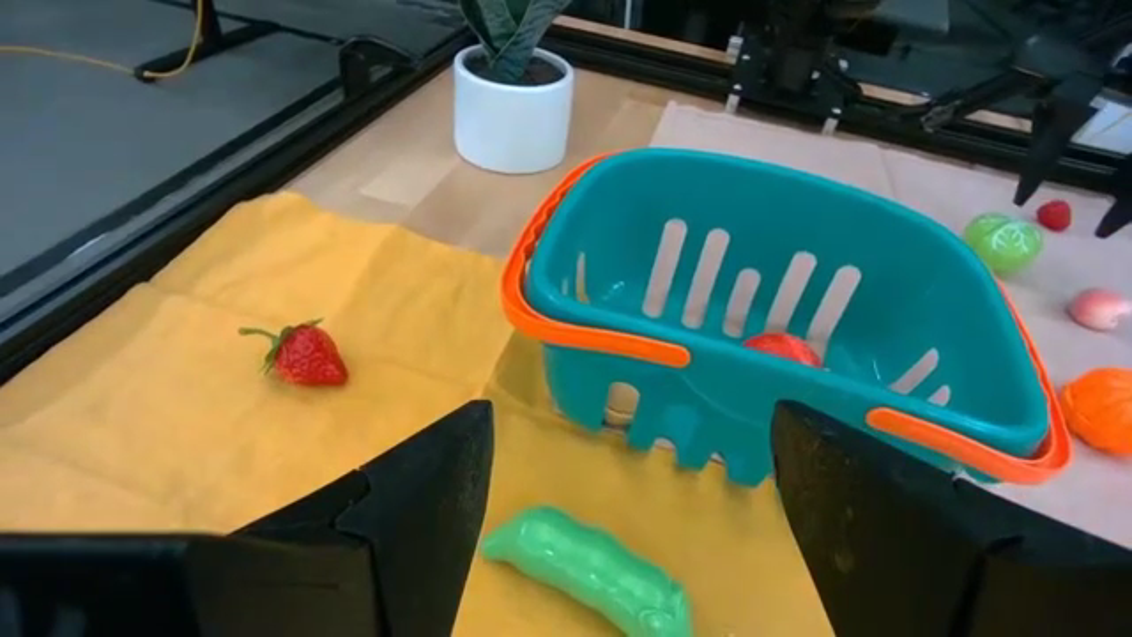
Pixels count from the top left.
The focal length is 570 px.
Does the teal basket at (690,250) have to move farther from or closer to the camera to get to the green pea pod?
Answer:
closer
Is the teal basket at (690,250) narrower than a width of 300 mm? Reply YES or NO.
Answer:
YES
Which way across the photo must the green pea pod be dragged so that it reaches the small strawberry at (305,360)? Answer right or left.
Answer:
left
